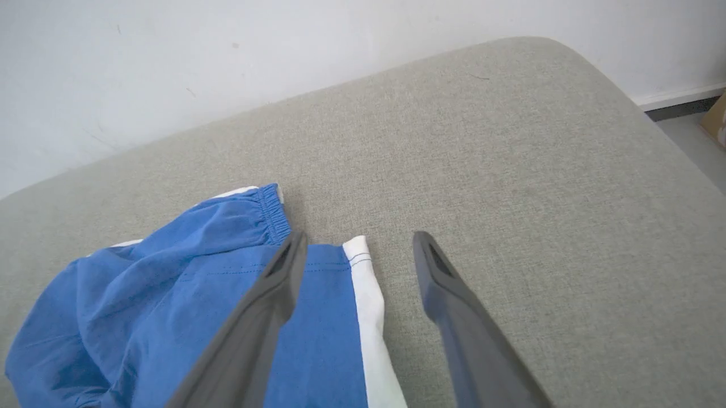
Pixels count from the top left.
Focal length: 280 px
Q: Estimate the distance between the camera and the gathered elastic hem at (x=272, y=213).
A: about 23.4cm
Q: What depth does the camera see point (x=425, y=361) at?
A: about 16.6cm
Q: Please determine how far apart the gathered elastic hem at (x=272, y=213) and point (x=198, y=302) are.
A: about 8.6cm
